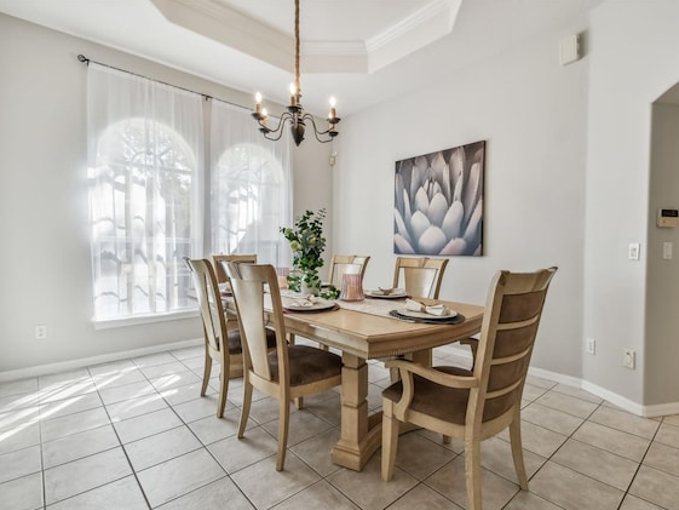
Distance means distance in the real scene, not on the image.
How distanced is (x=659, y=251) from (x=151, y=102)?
172 inches

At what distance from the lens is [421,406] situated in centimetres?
144

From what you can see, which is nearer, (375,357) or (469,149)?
(375,357)

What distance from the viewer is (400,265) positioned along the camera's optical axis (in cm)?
281

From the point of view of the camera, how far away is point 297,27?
93.6 inches

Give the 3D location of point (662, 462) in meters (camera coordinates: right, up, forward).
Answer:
(1.68, -1.07, 1.68)

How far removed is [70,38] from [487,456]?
4469 millimetres

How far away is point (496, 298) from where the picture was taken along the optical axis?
120 cm

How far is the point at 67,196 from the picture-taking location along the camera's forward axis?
306 cm

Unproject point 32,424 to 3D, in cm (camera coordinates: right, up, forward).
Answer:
(-188, -104, 220)

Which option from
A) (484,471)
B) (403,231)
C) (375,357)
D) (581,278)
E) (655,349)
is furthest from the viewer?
(403,231)

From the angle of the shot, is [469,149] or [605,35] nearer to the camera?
[605,35]

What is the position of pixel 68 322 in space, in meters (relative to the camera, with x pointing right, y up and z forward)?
(-2.37, -0.59, 3.11)

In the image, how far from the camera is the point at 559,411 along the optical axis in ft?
7.35

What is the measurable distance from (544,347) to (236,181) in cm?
356

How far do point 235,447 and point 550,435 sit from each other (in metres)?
1.82

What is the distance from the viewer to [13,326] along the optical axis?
9.51ft

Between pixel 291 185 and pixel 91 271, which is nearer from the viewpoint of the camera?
pixel 91 271

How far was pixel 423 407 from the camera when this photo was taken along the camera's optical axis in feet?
4.70

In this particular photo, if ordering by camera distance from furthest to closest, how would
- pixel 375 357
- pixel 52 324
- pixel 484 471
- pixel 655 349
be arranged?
pixel 52 324
pixel 655 349
pixel 484 471
pixel 375 357

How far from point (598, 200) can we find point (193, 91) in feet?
12.8

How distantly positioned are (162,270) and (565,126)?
3.86 meters

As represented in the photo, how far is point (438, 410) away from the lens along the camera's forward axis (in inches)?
54.9
